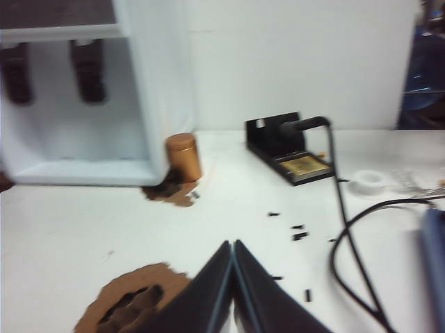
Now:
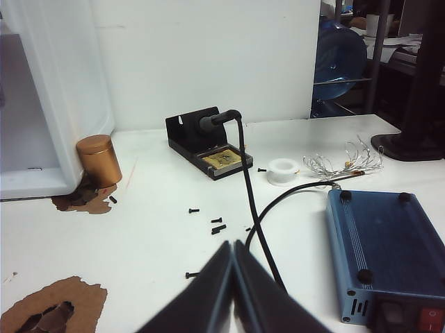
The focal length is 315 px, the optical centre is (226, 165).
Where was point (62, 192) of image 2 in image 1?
[150, 183]
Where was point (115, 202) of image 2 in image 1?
[197, 198]
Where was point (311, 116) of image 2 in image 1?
[397, 128]
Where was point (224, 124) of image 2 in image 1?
[305, 130]
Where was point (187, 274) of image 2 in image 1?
[271, 276]
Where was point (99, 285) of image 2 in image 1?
[184, 274]
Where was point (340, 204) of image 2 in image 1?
[440, 225]
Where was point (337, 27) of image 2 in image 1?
[425, 34]
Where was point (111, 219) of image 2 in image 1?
[194, 213]
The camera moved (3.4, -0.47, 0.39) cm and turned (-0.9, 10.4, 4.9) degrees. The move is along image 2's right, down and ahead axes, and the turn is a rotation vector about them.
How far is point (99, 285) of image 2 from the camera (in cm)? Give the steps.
Same point in image 1: (184, 274)
Lens distortion: small
Corrected for the turn = (184, 274) rotated by (0.9, -10.4, -4.9) degrees = (134, 278)
Shift in x = 134 - 99 = 35 px
Pixels from centre = 134 - 226 = -92 px
Depth = (focal length · move right - pixels from centre · move ahead) / shift = (315 · 3.4 - (-92) · 0.39) / 35 = (1071 - (-35.88)) / 35 = 1106.88 / 35 = 31.6 cm
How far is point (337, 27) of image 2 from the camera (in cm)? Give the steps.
Same point in image 1: (425, 34)
Lens distortion: small
Corrected for the turn = (425, 34) rotated by (0.9, -10.4, -4.9) degrees = (343, 27)
Shift in x = 343 - 337 = 6 px, too small to triangulate
Depth by eye ≈ 123.1 cm
